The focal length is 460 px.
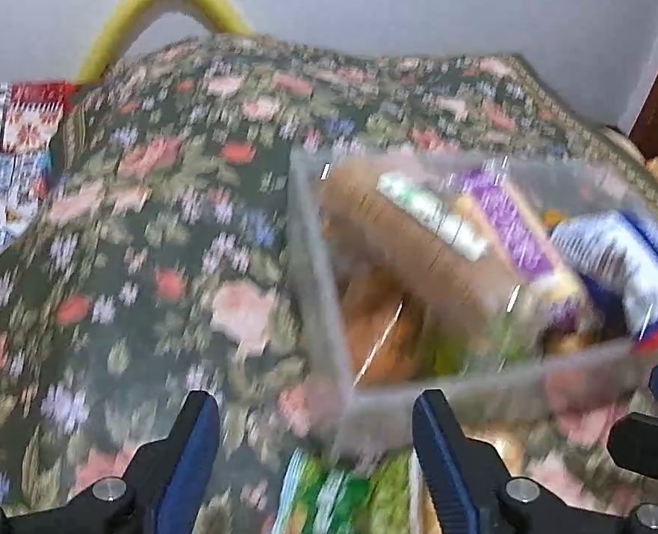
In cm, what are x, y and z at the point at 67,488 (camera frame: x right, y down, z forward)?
(-12.1, 10.2, 16.9)

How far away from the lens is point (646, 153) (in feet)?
6.026

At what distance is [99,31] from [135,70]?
80.6cm

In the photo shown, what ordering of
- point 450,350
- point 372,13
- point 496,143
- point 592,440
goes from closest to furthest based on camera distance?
point 450,350 → point 592,440 → point 496,143 → point 372,13

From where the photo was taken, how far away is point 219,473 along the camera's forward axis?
8.01 inches

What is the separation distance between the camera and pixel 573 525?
0.062 m

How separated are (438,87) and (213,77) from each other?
0.294m

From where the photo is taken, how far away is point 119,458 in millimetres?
193

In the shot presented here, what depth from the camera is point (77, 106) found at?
0.567 m

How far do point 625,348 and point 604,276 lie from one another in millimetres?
46

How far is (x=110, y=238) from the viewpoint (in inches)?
10.65

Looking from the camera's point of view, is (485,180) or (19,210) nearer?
(485,180)

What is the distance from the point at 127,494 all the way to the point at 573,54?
6.983 ft

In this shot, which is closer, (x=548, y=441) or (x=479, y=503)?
(x=479, y=503)

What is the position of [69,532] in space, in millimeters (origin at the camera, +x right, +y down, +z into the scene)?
(-43, 44, 58)

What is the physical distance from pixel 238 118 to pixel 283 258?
0.155 m

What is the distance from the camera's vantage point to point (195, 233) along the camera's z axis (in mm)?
290

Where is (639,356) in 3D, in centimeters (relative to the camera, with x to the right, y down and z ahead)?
(16.1, 4.4, 19.5)

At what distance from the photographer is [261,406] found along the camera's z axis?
234 mm

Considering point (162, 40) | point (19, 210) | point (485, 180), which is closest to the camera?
point (485, 180)

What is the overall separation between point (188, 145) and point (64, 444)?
9.74 inches

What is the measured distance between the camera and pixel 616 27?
5.049 feet

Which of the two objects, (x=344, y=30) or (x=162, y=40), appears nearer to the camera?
(x=162, y=40)
